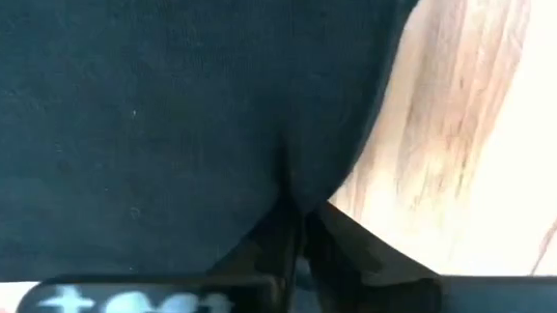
In camera coordinates, the spot at (109, 24) has a depth of eighty-six millimetres.
In camera coordinates, the spot at (538, 21) has a depth of seventy-five millimetres.
In camera coordinates, the spot at (387, 20) has a depth of eighty millimetres.
In camera coordinates, the spot at (42, 61) has a depth of ninety-one millimetres.
In camera coordinates, the spot at (492, 150) has a depth of ninety-three millimetres.
In camera coordinates, the spot at (472, 82) has a depth of eighty-four millimetres.
Measured from the camera, the spot at (474, 5) is seventy-six millimetres away.
